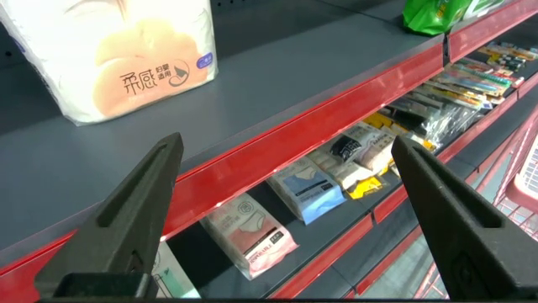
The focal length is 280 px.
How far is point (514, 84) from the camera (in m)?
1.031
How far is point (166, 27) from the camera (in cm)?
24.7
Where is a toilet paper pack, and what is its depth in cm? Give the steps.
Pixel: (253, 238)
Endpoints: (226, 253), (270, 215)
Apparent size = sqrt((270 - 226)^2 + (253 - 215)^2) = 58 px
True size: about 12.3 cm
Depth = focal length * true size / apparent size = 280 * 12.3 / 58 = 59.4 cm
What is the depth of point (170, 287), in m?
0.497
